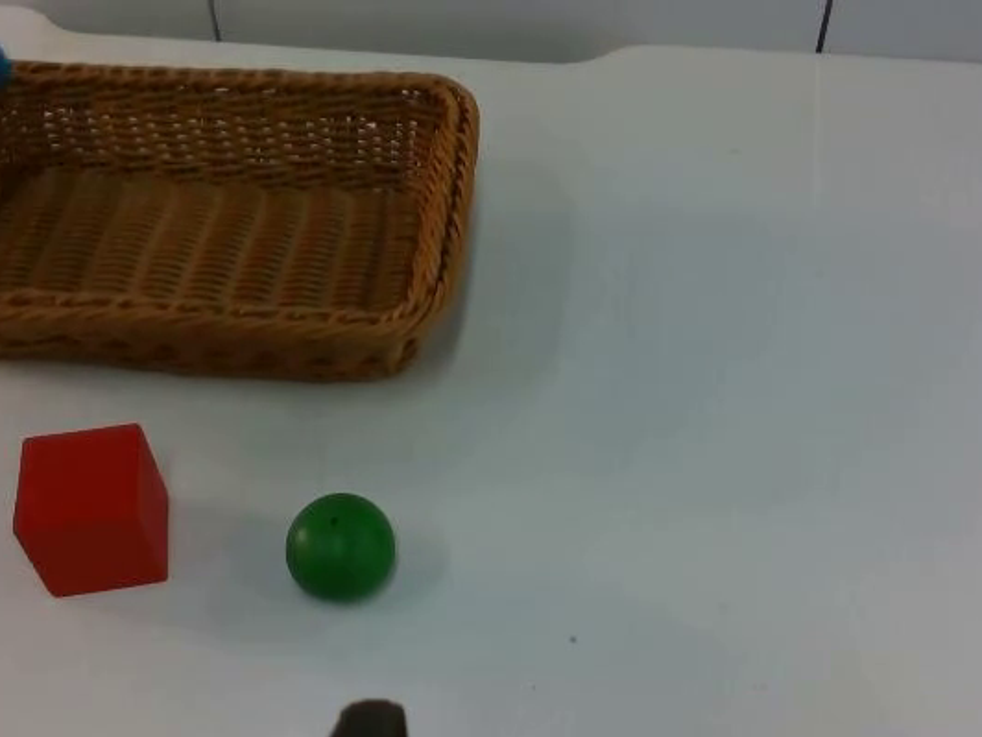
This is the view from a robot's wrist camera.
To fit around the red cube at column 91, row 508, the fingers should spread 2.5 inches.
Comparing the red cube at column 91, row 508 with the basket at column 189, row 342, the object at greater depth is the basket.
